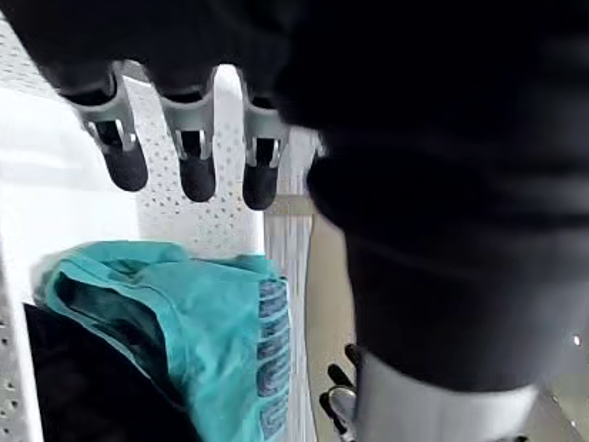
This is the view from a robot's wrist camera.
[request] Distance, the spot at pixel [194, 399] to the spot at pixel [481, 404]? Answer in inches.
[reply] approximately 13.1 inches
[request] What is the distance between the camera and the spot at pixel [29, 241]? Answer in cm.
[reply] approximately 29.9 centimeters
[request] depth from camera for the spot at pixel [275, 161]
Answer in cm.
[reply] approximately 17.2 centimeters
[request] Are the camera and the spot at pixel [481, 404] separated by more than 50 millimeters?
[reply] yes
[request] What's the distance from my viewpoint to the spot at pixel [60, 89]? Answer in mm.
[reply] approximately 101 millimeters
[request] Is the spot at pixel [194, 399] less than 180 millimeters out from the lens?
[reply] no
